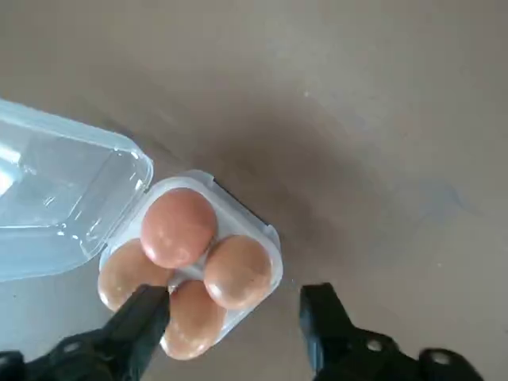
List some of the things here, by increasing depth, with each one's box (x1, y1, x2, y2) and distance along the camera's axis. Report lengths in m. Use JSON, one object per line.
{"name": "brown egg", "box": [141, 188, 217, 268], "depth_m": 0.175}
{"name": "brown egg", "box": [204, 236, 271, 310], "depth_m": 0.179}
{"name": "brown egg", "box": [98, 239, 172, 311], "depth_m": 0.188}
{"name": "clear plastic egg carton", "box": [100, 170, 283, 344], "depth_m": 0.192}
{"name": "brown egg", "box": [160, 280, 226, 360], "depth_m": 0.196}

